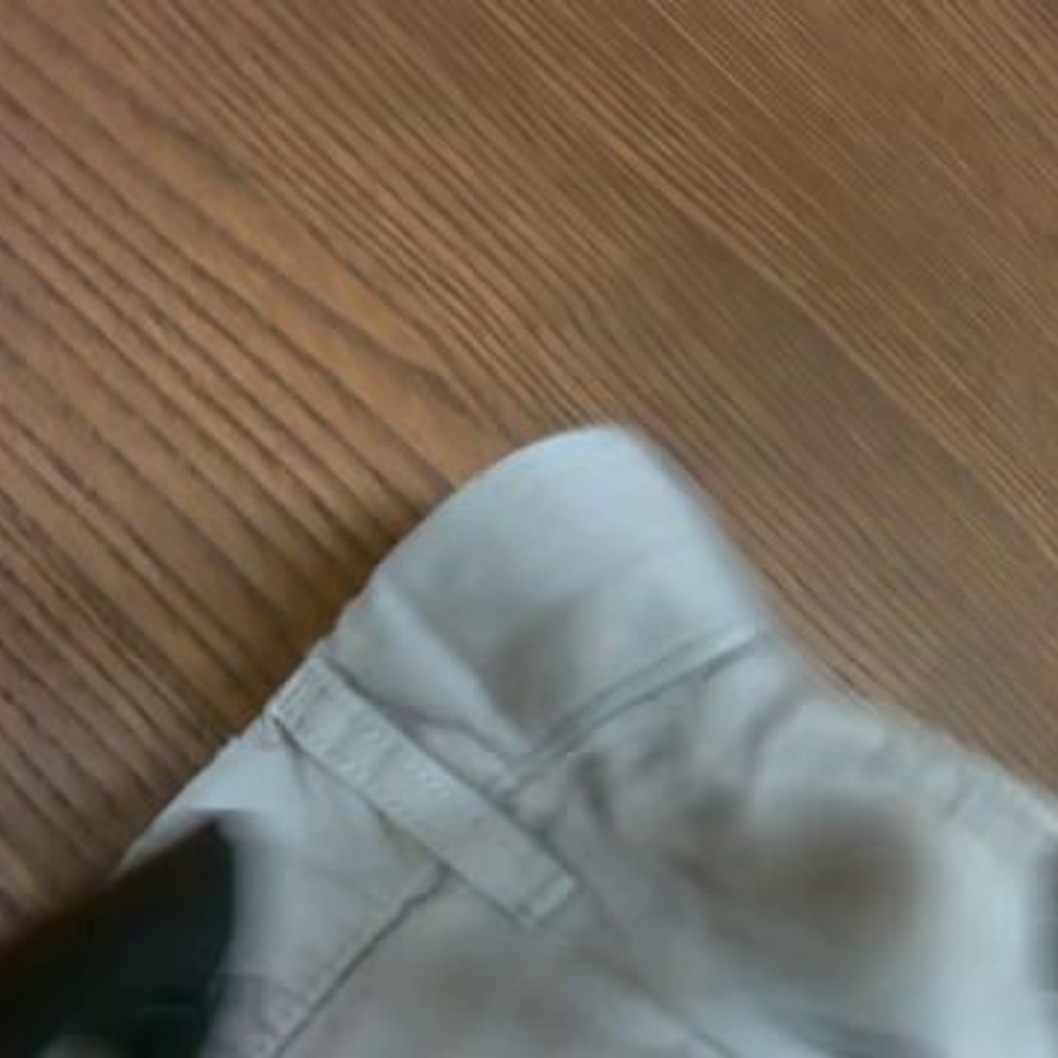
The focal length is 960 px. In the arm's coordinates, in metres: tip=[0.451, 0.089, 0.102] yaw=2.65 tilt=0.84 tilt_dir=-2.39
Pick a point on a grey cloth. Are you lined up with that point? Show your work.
Grey cloth: at (612, 850)
Spot straight below the gripper: (482, 859)
Error right in the image ~ 0.026 m
Error up in the image ~ 0.002 m
Image right, in the arm's axes = (cos(yaw), sin(yaw)) = (cos(2.65), sin(2.65)) = (-0.882, 0.472)
Image up, in the arm's axes = (-sin(yaw), cos(yaw)) = (-0.472, -0.882)
Move = error right * image right + error up * image up = 0.026 * (-0.882, 0.472) + 0.002 * (-0.472, -0.882) = (-0.024, 0.011) m
New position = tip + move = (0.451, 0.089) + (-0.024, 0.011) = (0.427, 0.100) m
Length of the move = sqrt((-0.024)**2 + 0.011**2) = 0.026 m
Lined up (within 0.02 m)? 0.026 >= 0.02, so no
